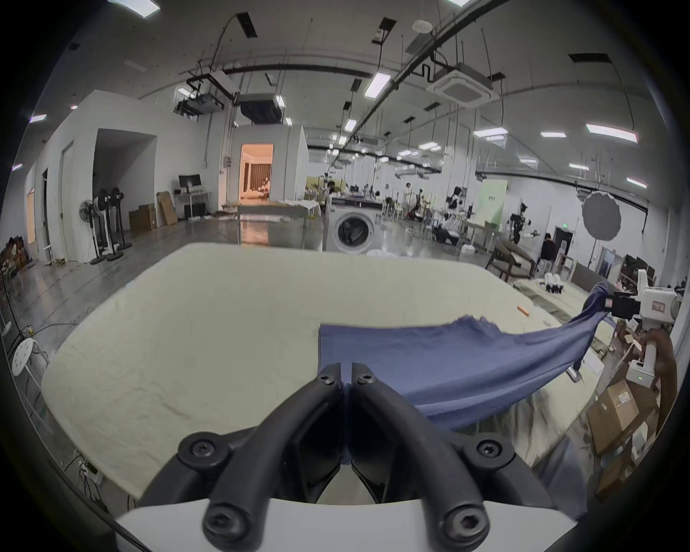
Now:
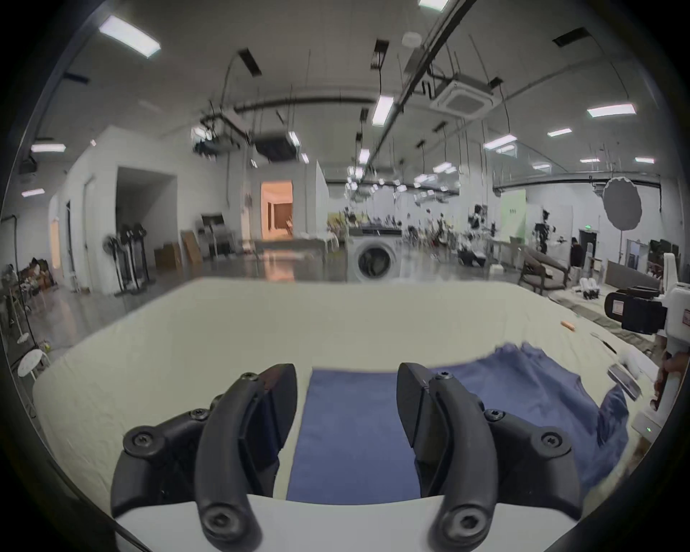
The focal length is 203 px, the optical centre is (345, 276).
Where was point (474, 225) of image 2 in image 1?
[451, 205]
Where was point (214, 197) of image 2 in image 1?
[192, 157]
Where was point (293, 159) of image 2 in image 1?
[277, 122]
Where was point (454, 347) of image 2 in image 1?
[426, 314]
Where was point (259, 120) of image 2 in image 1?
[247, 82]
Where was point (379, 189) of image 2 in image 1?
[360, 158]
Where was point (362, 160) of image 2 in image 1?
[348, 128]
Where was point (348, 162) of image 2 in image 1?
[332, 129]
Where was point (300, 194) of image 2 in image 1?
[280, 158]
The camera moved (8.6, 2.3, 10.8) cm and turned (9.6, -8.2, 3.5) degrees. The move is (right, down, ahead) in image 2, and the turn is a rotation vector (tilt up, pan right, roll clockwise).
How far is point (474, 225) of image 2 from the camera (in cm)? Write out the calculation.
In image 1: (451, 205)
Lens distortion: too large to triangulate
Depth ≈ 437.6 cm
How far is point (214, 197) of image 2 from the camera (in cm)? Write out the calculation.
In image 1: (192, 157)
Lens distortion: too large to triangulate
Depth ≈ 529.9 cm
